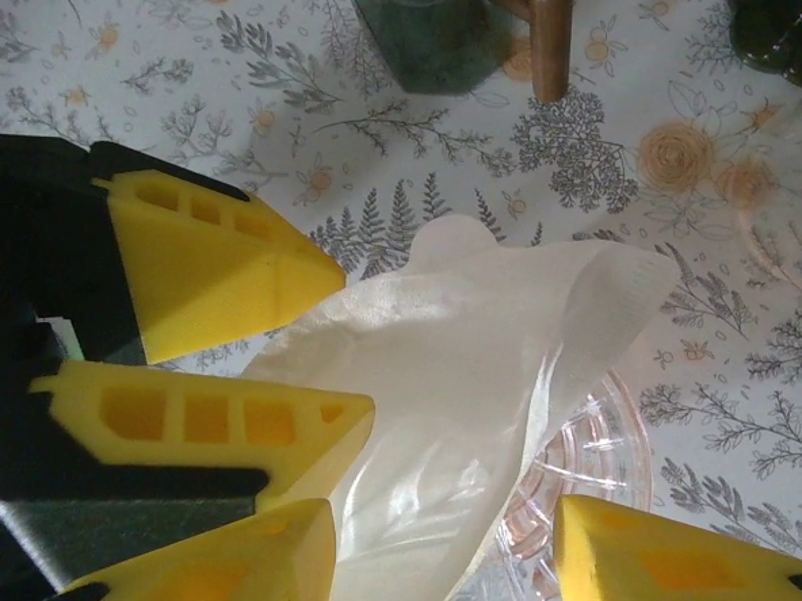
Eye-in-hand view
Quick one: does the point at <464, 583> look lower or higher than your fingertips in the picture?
lower
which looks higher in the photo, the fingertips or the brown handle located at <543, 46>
the brown handle located at <543, 46>
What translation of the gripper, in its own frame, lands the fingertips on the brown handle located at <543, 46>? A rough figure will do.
51 millimeters right, 84 millimeters up and 213 millimeters forward
